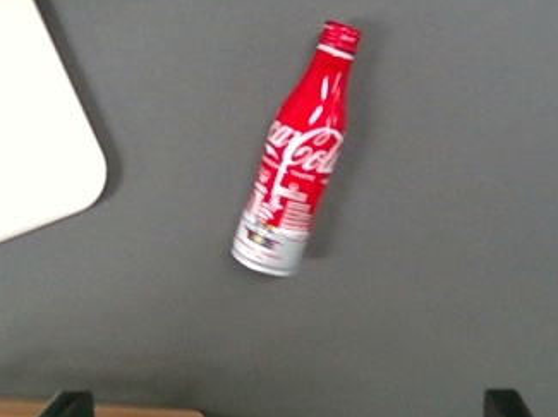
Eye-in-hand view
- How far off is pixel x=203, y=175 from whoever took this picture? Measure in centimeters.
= 51.9
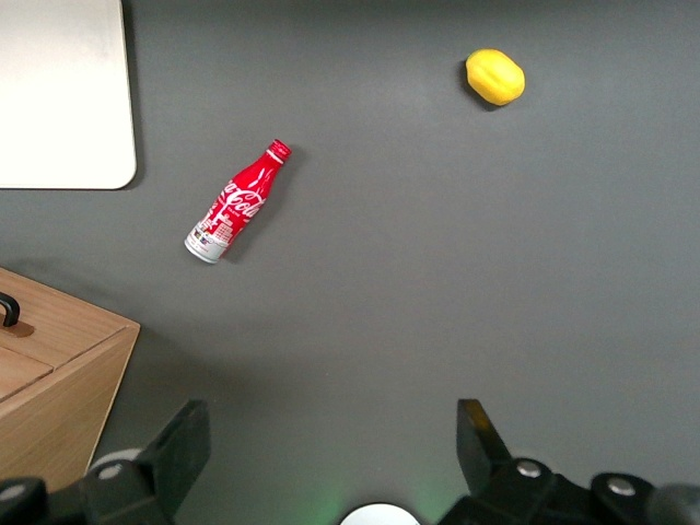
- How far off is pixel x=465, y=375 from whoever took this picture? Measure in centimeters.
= 64.1
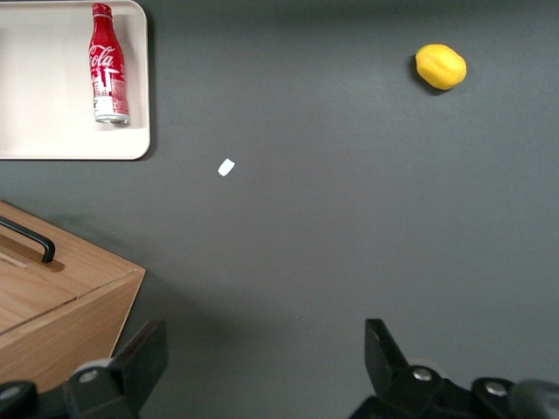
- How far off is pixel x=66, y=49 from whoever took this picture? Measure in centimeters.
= 58.8
